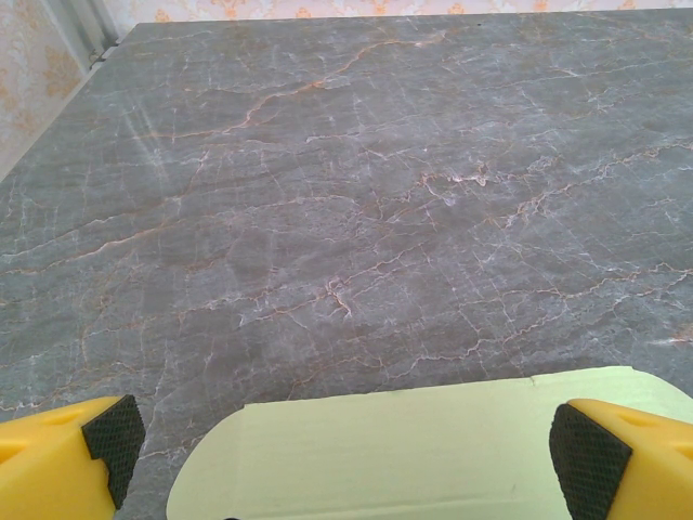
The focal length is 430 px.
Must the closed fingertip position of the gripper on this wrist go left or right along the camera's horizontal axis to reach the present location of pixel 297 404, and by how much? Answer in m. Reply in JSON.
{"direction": "left", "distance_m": 0.019}

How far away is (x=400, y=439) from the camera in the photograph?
0.158 meters

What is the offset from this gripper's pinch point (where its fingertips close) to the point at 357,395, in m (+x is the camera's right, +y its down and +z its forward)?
(0.005, 0.019, 0.076)

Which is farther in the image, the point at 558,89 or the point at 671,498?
the point at 558,89

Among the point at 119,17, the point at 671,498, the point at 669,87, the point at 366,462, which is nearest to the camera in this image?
the point at 671,498

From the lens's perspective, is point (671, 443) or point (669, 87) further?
point (669, 87)

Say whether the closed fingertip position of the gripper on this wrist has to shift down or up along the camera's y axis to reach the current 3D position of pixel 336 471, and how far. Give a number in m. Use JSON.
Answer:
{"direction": "down", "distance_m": 0.041}

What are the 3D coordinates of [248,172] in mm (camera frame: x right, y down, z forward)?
(-56, -54, 259)

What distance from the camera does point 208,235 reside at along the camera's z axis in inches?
9.03

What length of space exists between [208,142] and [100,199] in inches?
2.97

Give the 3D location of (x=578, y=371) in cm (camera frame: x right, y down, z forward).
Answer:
(9.5, 4.4, 16.9)

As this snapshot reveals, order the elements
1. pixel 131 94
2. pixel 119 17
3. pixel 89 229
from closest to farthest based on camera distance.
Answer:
pixel 89 229 → pixel 131 94 → pixel 119 17

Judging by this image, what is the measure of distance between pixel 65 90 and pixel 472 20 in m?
0.382

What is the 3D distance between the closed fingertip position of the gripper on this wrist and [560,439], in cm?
4.6

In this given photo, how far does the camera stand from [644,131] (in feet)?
0.846

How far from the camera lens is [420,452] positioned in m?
0.155

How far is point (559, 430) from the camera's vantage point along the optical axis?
0.091 meters

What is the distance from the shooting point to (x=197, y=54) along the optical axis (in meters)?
0.359

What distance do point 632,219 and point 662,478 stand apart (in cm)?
19.1

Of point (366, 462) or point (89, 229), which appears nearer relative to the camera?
point (366, 462)

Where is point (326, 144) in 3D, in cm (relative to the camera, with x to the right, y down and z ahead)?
(-0.9, -7.4, 27.0)

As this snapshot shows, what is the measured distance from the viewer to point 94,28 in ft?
1.350

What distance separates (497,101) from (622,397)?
204mm

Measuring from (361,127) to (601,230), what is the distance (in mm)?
153

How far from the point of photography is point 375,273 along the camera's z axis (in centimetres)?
20.6

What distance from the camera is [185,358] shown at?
18.5 cm

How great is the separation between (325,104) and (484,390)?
8.60 inches
